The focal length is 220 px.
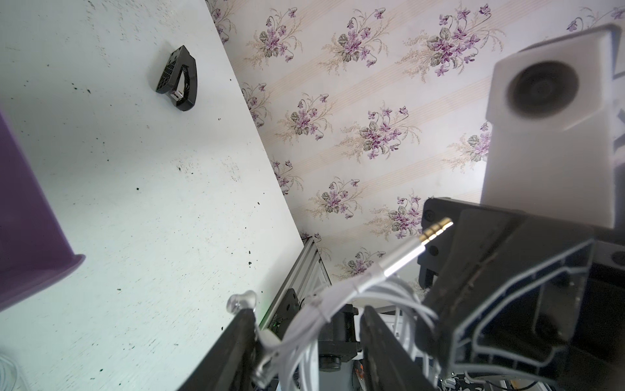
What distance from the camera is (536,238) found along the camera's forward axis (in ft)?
0.302

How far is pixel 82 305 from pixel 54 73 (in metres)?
0.219

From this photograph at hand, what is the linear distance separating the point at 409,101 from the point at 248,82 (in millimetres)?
446

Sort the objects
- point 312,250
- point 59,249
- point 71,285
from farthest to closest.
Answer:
point 312,250 > point 71,285 > point 59,249

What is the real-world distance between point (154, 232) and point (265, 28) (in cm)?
56.6

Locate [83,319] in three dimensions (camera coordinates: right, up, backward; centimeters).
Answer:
(-19.8, -10.4, -19.2)

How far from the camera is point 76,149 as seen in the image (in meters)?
0.222

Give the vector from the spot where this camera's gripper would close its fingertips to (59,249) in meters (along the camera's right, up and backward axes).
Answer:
(-0.139, 0.021, -0.026)

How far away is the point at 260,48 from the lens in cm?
60.7

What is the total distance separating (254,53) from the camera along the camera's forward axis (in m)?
0.614

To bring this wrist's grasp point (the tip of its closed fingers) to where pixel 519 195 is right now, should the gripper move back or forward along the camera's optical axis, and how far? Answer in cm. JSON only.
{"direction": "forward", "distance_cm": 2.3}

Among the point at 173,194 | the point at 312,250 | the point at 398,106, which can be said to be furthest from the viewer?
the point at 312,250

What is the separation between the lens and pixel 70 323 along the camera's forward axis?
185 mm

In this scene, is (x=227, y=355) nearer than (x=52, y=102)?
Yes

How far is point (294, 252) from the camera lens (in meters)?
0.571

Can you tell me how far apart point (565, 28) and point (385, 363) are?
2.368ft

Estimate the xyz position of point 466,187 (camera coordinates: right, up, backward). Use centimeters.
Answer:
(40.4, 1.3, -55.9)

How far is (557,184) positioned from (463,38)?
1.801 ft

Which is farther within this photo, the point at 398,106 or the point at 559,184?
the point at 398,106

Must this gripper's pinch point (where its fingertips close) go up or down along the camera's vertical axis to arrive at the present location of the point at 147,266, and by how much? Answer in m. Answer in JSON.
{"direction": "down", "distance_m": 0.028}

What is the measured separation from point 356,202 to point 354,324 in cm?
34.8

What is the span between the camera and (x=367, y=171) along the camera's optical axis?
24.17 inches

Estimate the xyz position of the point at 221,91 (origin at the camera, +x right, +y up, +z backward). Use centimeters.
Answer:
(-19.1, 20.8, -48.1)

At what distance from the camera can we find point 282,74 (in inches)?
23.97

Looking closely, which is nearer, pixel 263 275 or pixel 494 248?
pixel 494 248

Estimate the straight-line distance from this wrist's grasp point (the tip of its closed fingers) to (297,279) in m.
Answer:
0.476

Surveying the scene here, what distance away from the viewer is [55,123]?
0.701 ft
